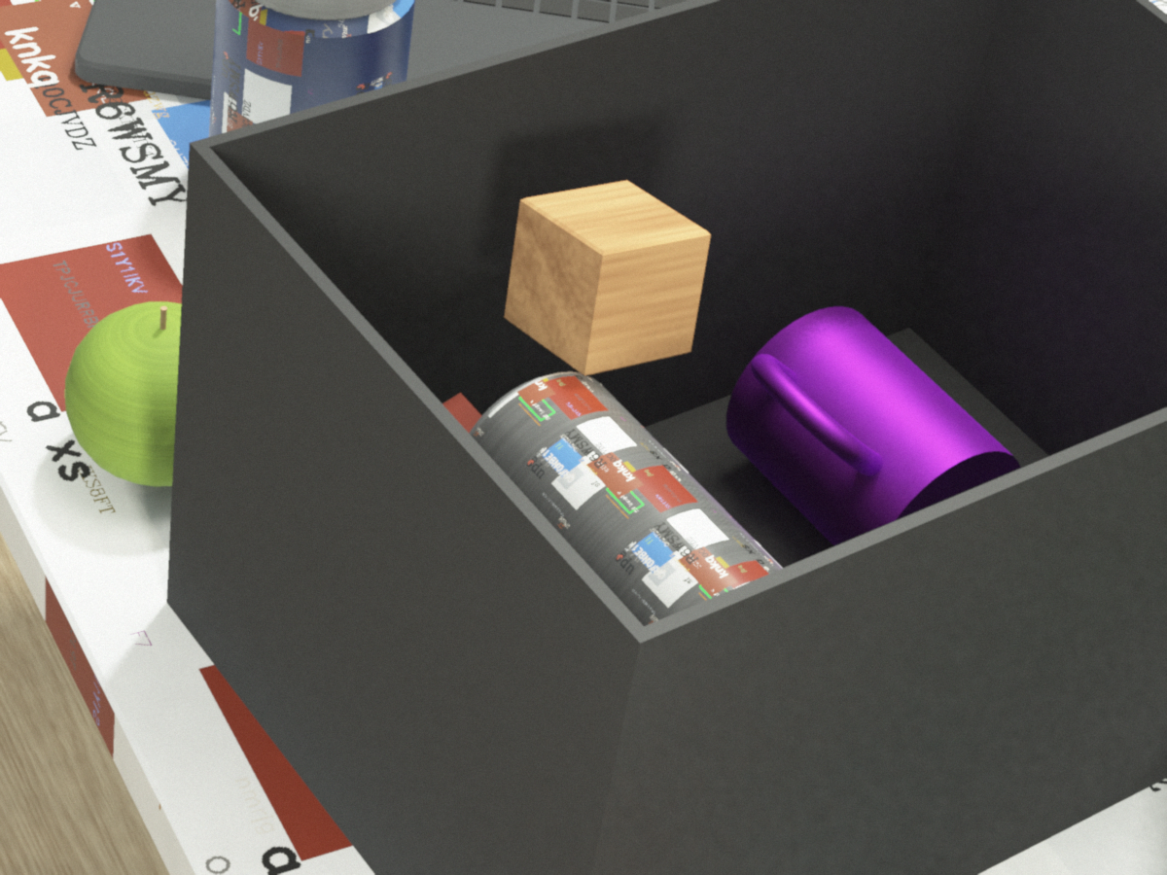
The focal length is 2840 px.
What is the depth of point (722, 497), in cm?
117.8
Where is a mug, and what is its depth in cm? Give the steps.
Position in the image: (855, 427)
Endpoints: (794, 505), (924, 374)
Span in pixels = sqrt((924 - 794)^2 + (505 - 374)^2) = 185 px
Actual span ≈ 7.4 cm
Distance = focal length * actual span / span in pixels = 2840 * 7.4 / 185 = 113.6 cm
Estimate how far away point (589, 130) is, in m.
1.061
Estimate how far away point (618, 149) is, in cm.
107.8
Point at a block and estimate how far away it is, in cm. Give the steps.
Position in the image: (606, 276)
Endpoints: (512, 265), (700, 291)
Span in pixels = sqrt((700 - 512)^2 + (291 - 265)^2) = 190 px
Actual span ≈ 6.6 cm
Distance = focal length * actual span / span in pixels = 2840 * 6.6 / 190 = 98.7 cm
